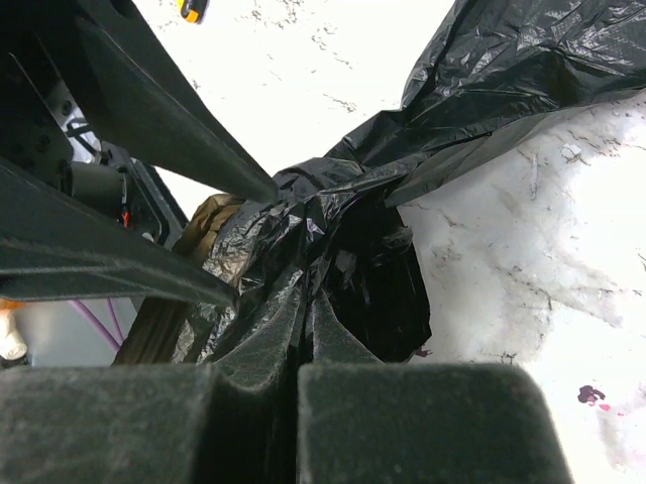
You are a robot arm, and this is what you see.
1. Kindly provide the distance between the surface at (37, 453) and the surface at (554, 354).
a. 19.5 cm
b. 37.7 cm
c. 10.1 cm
a
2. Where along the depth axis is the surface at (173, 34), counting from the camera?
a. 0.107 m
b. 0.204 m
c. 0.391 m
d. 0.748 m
c
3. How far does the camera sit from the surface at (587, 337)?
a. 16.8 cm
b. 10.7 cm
a
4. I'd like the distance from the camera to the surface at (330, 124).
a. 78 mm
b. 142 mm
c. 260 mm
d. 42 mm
c
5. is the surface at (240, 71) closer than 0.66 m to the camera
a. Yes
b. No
a
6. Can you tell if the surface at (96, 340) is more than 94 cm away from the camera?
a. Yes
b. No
b
